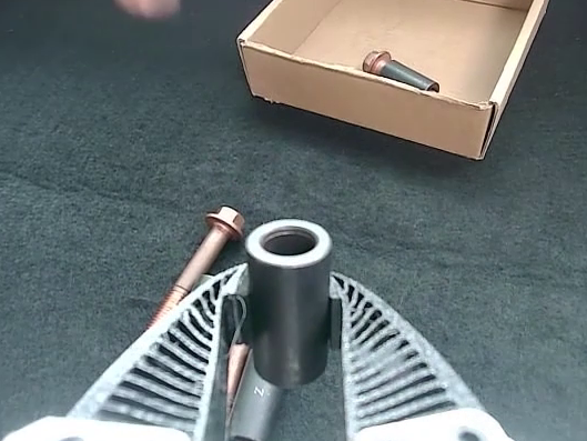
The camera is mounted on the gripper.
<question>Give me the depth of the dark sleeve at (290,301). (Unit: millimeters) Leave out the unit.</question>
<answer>118</answer>
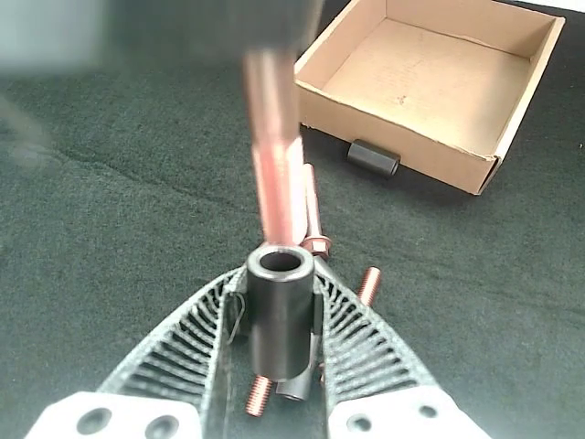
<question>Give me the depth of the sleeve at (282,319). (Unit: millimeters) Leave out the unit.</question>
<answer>118</answer>
